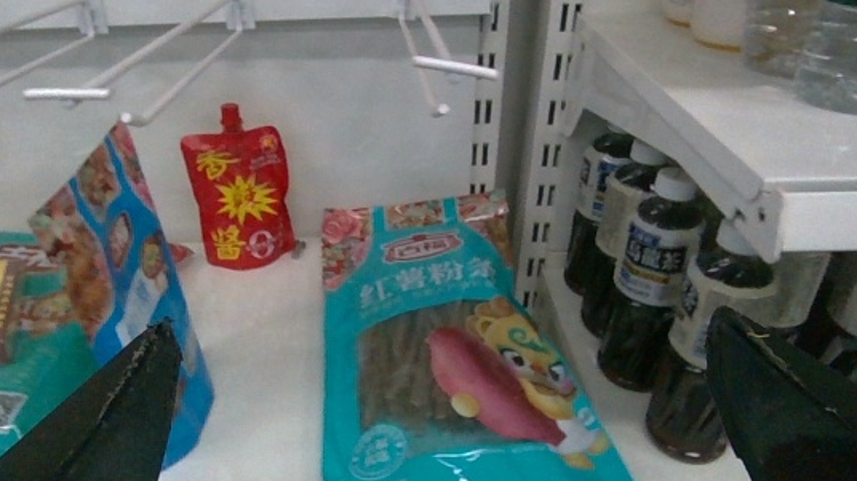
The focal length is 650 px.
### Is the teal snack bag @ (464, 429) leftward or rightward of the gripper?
right

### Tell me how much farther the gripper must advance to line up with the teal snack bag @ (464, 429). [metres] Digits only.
0.221

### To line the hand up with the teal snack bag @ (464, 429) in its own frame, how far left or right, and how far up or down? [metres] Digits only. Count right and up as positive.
0.050, -0.280

